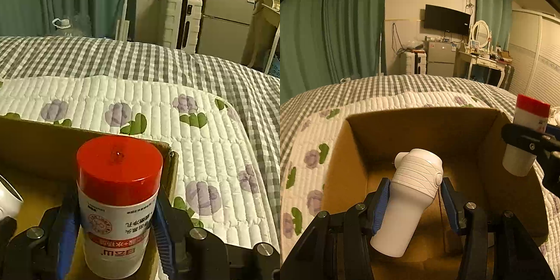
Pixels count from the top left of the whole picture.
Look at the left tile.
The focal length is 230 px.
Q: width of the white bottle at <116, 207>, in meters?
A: 0.032 m
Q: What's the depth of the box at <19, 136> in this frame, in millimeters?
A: 215 mm
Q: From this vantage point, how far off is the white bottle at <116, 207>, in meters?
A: 0.083 m
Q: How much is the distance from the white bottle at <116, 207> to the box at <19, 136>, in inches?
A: 6.5 in
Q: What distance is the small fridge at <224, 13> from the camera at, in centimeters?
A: 142.3 cm
